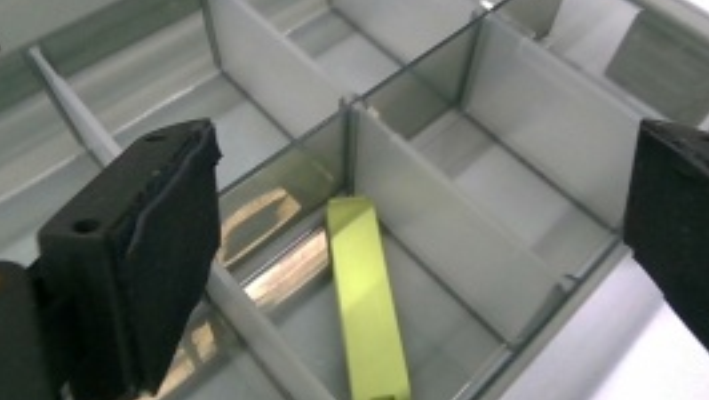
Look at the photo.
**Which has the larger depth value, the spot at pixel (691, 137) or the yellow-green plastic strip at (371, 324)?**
The yellow-green plastic strip at (371, 324) is further.

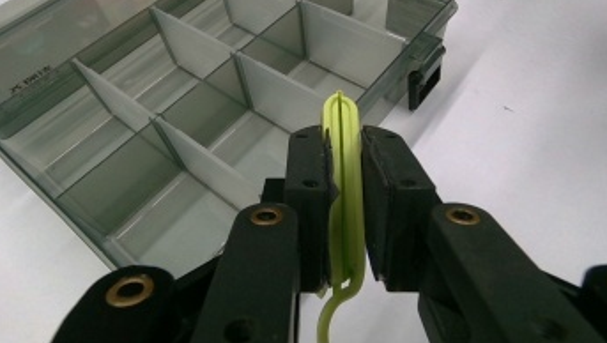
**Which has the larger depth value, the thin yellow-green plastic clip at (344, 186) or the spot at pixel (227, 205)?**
The spot at pixel (227, 205) is further.

